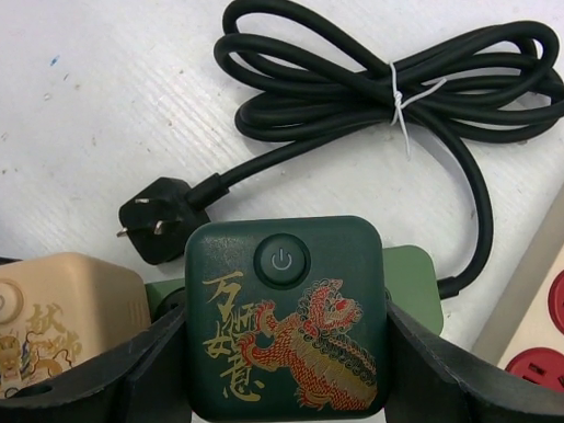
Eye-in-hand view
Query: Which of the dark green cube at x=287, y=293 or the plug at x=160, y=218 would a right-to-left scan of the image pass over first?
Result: The dark green cube
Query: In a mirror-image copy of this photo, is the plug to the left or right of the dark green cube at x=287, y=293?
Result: Right
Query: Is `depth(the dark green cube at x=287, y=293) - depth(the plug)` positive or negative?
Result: Negative
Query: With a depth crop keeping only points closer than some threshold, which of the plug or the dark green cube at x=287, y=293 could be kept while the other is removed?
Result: The dark green cube
